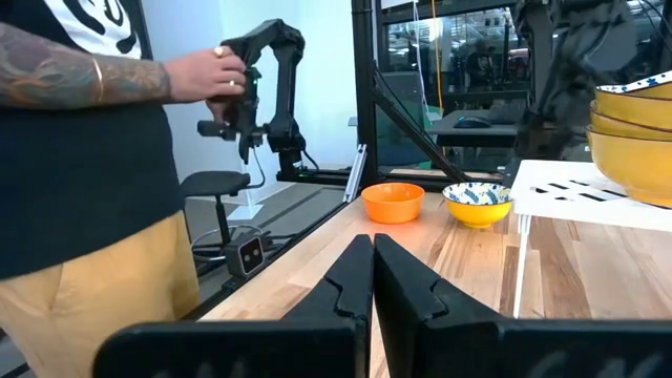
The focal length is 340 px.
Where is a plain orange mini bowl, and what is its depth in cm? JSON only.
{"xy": [393, 192], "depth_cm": 69.4}
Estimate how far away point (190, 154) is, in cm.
283.0
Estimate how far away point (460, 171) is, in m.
0.756
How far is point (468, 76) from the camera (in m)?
3.276
